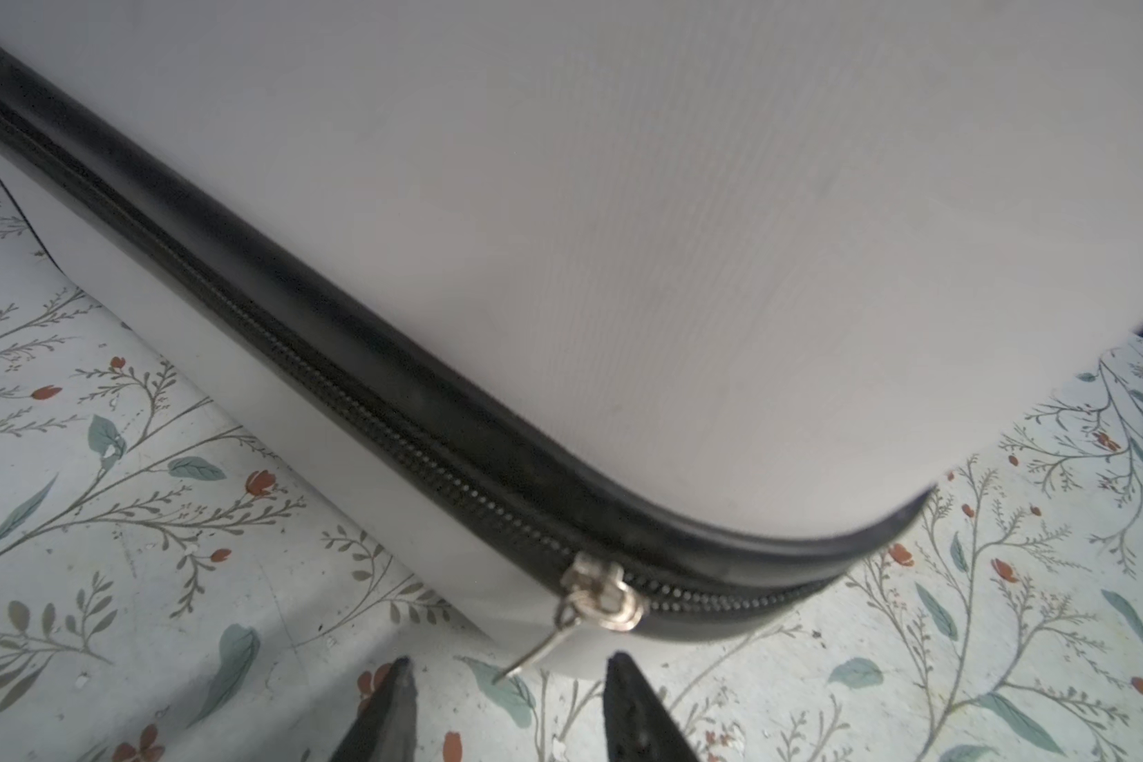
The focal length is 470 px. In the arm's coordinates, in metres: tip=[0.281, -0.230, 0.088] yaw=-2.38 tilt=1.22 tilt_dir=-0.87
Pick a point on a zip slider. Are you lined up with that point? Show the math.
Zip slider: pixel (593, 574)
Spot straight below the gripper: (470, 755)
Offset right in the picture ≈ 0.009 m
Offset up in the picture ≈ 0.007 m
Picture right, in the arm's axes = (cos(yaw), sin(yaw)) = (cos(-2.38), sin(-2.38)) = (-0.724, -0.690)
Picture up, in the arm's axes = (-sin(yaw), cos(yaw)) = (0.690, -0.724)
Move = offset right × picture right + offset up × picture up = 0.009 × (-0.724, -0.690) + 0.007 × (0.690, -0.724) = (-0.002, -0.011) m
New position = tip + move = (0.281, -0.230) + (-0.002, -0.011) = (0.279, -0.241) m
Distance to move = √((-0.002)² + (-0.011)²) = 0.011 m
Lined up (within 0.02 m)? 0.011 < 0.02, so yes
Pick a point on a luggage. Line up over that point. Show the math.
Luggage: pixel (616, 283)
Spot straight below the gripper: (470, 755)
Offset right in the picture ≈ 0.002 m
Offset up in the picture ≈ 0.019 m
Picture right, in the arm's axes = (cos(yaw), sin(yaw)) = (cos(-2.38), sin(-2.38)) = (-0.724, -0.690)
Picture up, in the arm's axes = (-sin(yaw), cos(yaw)) = (0.690, -0.724)
Move = offset right × picture right + offset up × picture up = 0.002 × (-0.724, -0.690) + 0.019 × (0.690, -0.724) = (0.012, -0.015) m
New position = tip + move = (0.281, -0.230) + (0.012, -0.015) = (0.293, -0.245) m
Distance to move = √(0.012² + (-0.015)²) = 0.019 m
Lined up before the move (within 0.02 m)? 0.019 < 0.02, so yes
